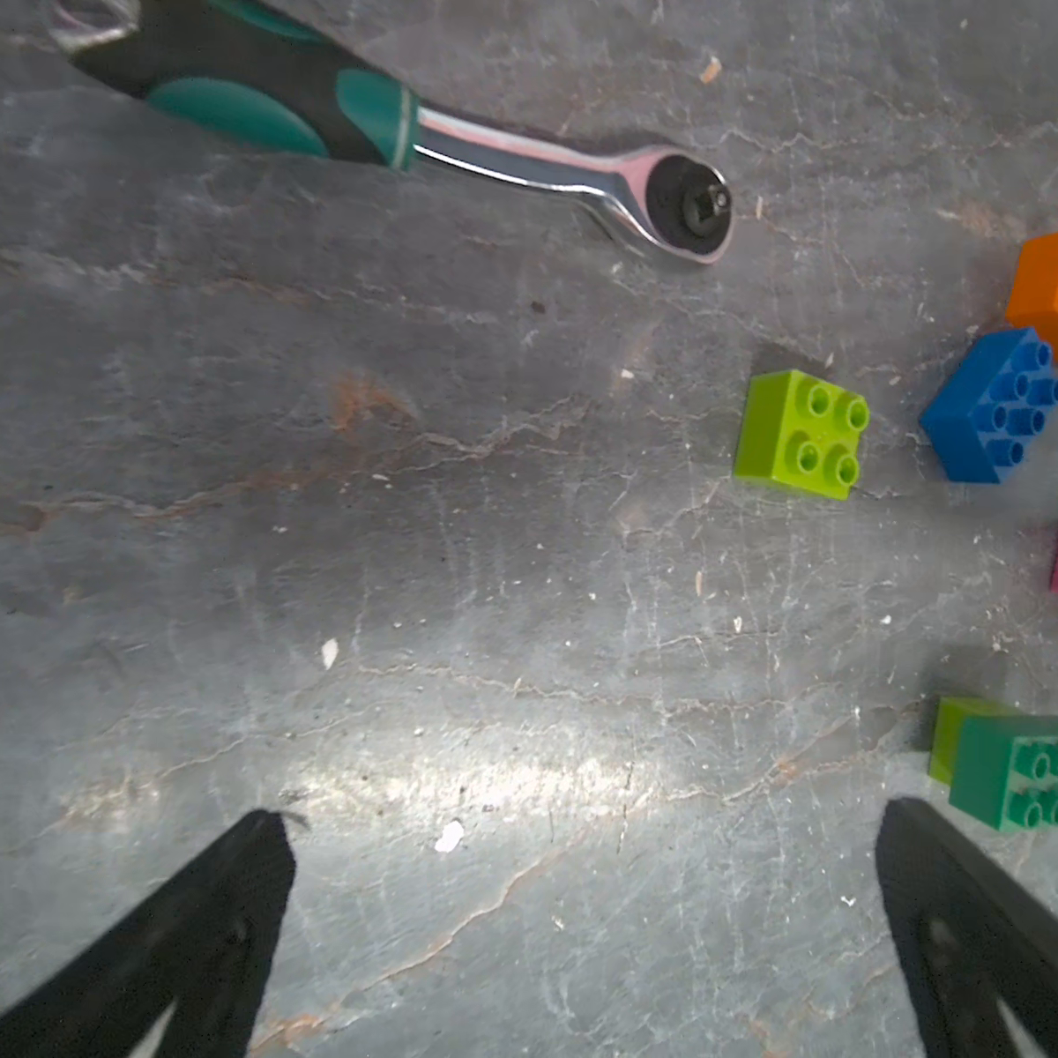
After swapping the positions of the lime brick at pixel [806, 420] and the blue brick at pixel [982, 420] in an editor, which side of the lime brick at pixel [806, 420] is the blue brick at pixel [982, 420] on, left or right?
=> left
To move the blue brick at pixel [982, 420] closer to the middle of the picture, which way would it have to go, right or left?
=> left
